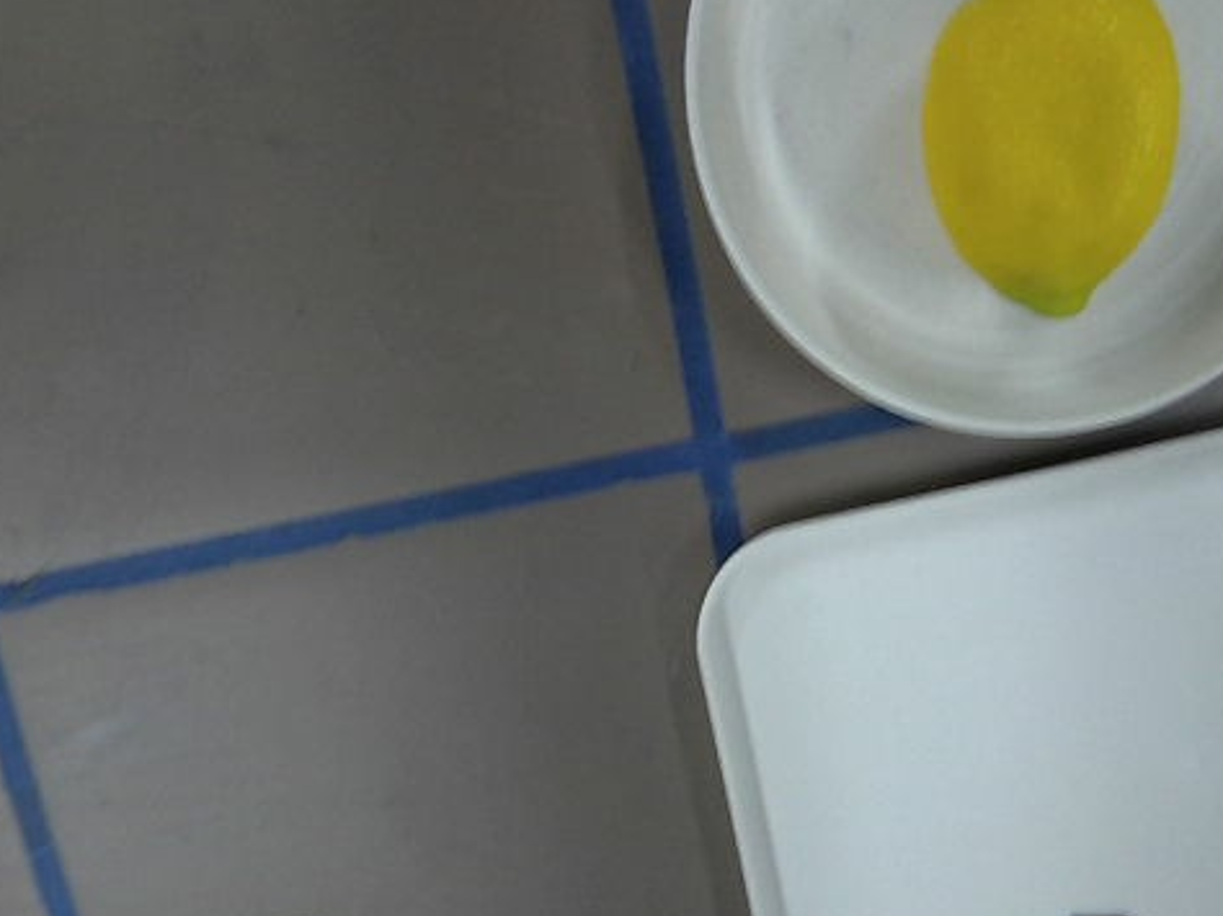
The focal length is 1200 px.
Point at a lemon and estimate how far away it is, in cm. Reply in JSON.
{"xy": [1051, 109], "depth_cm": 29.6}
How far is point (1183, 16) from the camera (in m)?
0.34
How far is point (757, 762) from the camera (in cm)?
38.8
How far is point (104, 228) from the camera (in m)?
0.35
